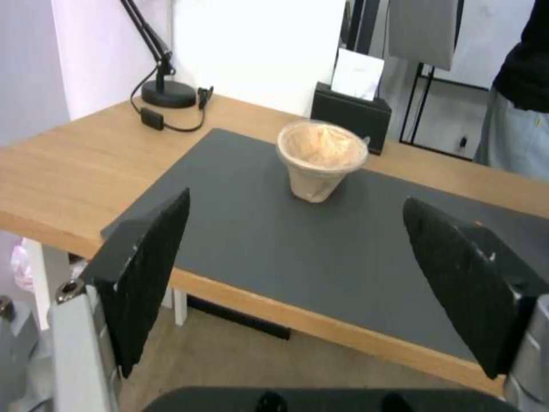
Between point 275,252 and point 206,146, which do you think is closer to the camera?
point 275,252

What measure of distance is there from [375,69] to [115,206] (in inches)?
26.17

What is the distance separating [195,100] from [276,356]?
2.883 feet

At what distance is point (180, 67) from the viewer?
923 millimetres

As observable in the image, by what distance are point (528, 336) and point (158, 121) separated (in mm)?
630

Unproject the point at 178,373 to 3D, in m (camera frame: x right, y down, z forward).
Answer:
(-0.374, 0.496, 1.109)

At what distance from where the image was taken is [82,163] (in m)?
0.456

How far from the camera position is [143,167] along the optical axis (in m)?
0.479

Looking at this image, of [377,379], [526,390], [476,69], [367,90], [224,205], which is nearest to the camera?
[526,390]

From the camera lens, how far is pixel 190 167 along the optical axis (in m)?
0.502

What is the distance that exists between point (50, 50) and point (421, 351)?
1185mm

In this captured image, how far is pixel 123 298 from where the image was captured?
8.2cm

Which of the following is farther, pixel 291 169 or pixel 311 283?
pixel 291 169

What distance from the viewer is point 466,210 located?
1.815 ft

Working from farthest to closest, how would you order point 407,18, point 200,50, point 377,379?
point 407,18
point 377,379
point 200,50

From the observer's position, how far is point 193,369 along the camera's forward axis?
1.128m

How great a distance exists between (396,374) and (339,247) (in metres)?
1.122

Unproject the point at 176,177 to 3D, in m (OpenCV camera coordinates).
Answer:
(-0.161, -0.040, 0.467)

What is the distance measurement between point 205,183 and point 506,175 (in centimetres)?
84.4

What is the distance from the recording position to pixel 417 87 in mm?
2684

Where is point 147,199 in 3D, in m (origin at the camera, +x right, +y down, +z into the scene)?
(-0.184, -0.010, 0.410)

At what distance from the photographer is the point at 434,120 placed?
8.908ft

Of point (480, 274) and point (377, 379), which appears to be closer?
point (480, 274)
